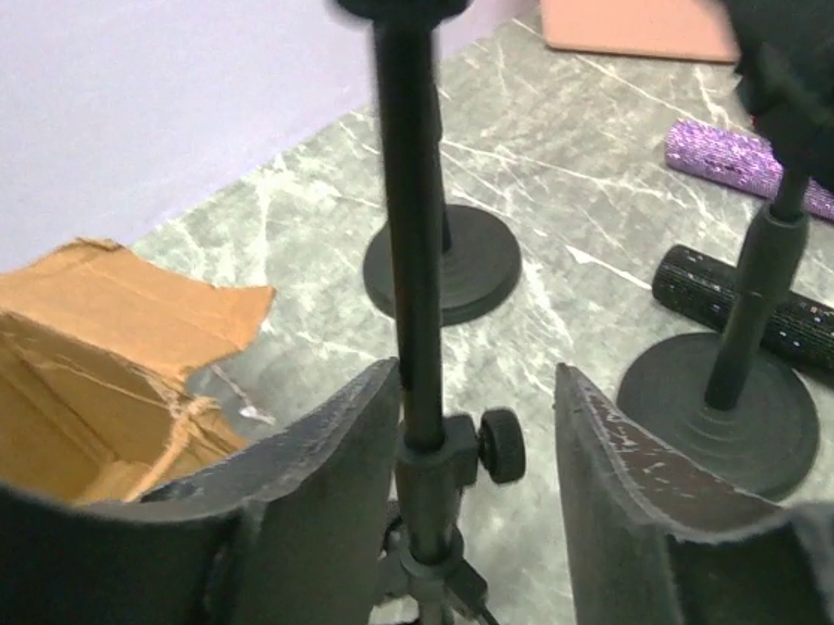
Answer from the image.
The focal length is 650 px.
how far do the fingers have to go forward to get to the cardboard box at x=29, y=376
Answer:
7.8 centimetres.
how far do the fingers have to go forward to get to the glittery purple microphone at x=718, y=155
Answer:
31.5 centimetres.
Is the glittery purple microphone at x=718, y=155 rightward of where the gripper currently is?
Answer:
Yes.
Should the end effector go left or right so it's aligned with the tripod stand at x=428, y=578?
Answer:
Left.
How far does the cardboard box at x=29, y=376 sit to either side of the jaws?
Answer:
Left by 21.6 centimetres.
